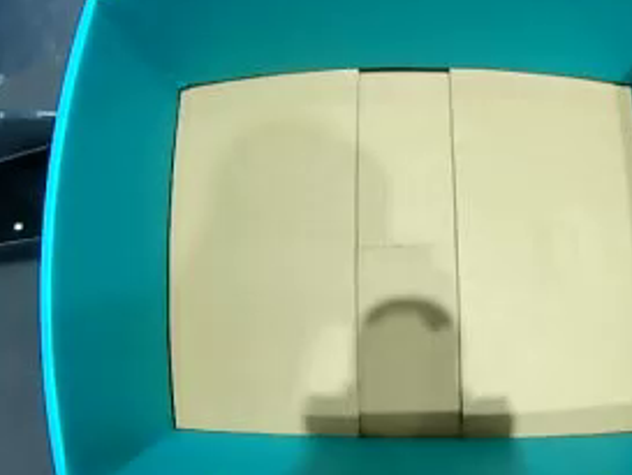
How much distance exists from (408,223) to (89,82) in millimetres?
230

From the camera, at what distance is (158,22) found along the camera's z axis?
292 millimetres

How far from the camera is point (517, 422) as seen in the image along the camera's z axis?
11.58 inches

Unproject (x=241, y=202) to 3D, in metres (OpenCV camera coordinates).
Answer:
(-0.055, -0.026, 0.359)

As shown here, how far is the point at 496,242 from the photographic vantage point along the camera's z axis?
0.317 m

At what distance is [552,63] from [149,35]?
0.282 meters

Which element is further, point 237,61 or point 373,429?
point 237,61

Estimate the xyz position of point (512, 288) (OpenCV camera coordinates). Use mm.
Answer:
(132, 33, 310)

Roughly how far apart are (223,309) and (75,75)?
0.631ft

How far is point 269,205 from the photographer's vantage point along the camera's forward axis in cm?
35.4

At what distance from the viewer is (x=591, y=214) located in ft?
1.002

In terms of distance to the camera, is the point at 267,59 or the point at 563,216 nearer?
the point at 563,216

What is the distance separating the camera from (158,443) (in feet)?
1.023

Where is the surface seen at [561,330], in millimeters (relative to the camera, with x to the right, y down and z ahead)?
(165, 61, 298)

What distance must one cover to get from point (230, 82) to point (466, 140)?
0.188 m

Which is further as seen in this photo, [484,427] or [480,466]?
[484,427]

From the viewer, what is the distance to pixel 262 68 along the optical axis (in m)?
0.358

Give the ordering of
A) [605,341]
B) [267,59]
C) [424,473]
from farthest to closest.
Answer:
[267,59], [605,341], [424,473]

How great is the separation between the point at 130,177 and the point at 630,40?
34.5 cm

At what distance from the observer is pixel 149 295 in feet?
1.103

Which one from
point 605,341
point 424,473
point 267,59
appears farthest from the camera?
point 267,59

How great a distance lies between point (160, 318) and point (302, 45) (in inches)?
8.50

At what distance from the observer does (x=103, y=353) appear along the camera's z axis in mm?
273
